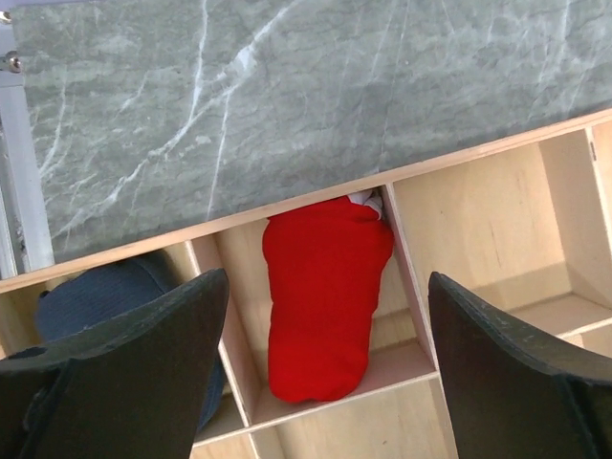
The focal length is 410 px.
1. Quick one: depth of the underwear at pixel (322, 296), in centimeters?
About 22 cm
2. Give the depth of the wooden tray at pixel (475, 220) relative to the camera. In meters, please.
About 0.26 m
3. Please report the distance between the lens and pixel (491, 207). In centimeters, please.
About 26 cm
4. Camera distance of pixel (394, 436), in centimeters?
About 27 cm
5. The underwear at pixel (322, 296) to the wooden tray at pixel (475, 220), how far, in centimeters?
About 11 cm
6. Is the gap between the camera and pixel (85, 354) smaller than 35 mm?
No
